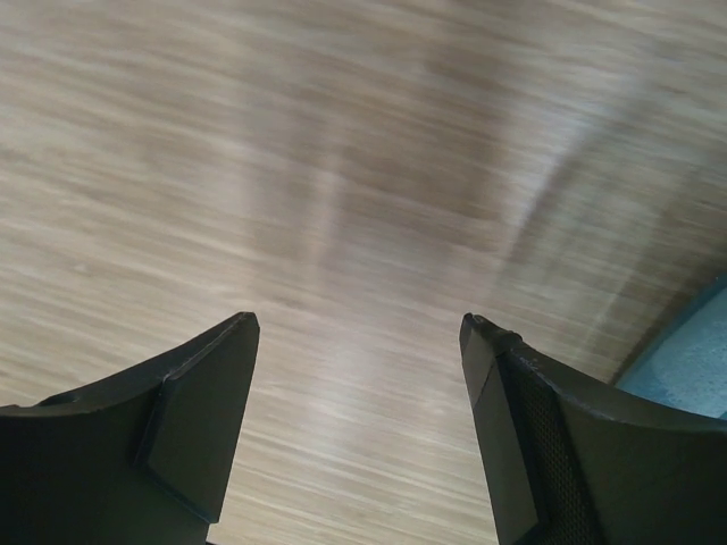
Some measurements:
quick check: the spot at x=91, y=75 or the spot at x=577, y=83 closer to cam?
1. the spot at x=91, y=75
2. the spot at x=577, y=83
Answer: 2.
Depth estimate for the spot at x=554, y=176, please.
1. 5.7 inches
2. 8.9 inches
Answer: 1.
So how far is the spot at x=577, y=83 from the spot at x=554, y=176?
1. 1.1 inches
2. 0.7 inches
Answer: 1.
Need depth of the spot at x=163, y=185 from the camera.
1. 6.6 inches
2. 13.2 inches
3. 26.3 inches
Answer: 1.
